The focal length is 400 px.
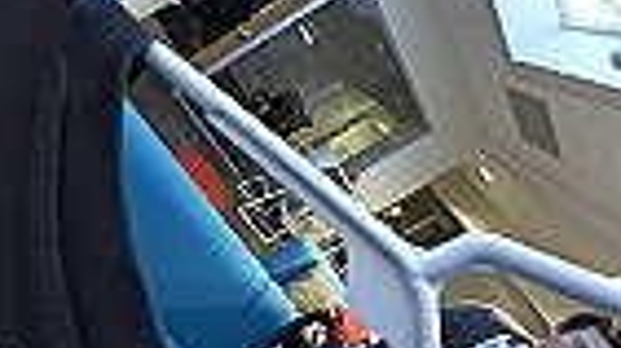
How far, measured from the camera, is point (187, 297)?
116.2cm

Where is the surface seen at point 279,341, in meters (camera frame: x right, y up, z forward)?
(-0.097, -0.530, 1.229)

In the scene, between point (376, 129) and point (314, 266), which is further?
point (376, 129)

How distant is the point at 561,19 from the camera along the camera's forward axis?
305.6cm

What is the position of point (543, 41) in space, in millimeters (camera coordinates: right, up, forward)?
(1835, 1039, 3068)

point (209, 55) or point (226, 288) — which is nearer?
point (226, 288)

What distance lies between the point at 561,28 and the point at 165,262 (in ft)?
11.090

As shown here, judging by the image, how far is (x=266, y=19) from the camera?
374.4 centimetres

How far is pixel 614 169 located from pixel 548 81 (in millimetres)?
752

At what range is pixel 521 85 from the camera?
10.281 feet

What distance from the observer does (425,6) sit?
380.5 centimetres

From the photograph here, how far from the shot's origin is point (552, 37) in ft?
9.975

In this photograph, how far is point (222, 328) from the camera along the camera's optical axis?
1204 millimetres

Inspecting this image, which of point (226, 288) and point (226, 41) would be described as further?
point (226, 41)

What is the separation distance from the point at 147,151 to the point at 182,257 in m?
0.312

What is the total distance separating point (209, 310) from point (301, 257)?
878 mm

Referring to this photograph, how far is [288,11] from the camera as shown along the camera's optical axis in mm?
3731

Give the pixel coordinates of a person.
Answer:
[579, 336]
